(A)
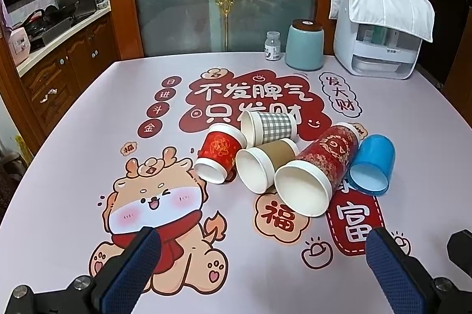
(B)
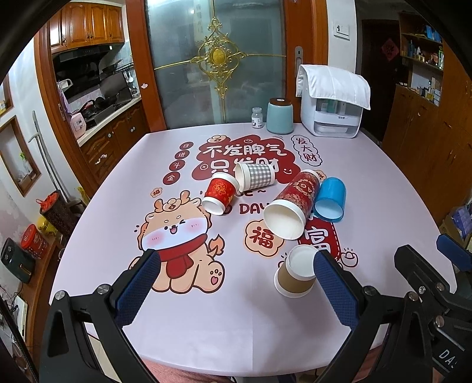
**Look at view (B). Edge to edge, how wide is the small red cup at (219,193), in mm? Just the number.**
59

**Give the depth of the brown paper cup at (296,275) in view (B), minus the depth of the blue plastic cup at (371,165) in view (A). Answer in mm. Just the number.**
-143

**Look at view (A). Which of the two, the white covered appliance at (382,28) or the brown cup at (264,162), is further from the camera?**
white covered appliance

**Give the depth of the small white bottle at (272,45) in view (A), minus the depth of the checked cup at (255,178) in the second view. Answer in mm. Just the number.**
290

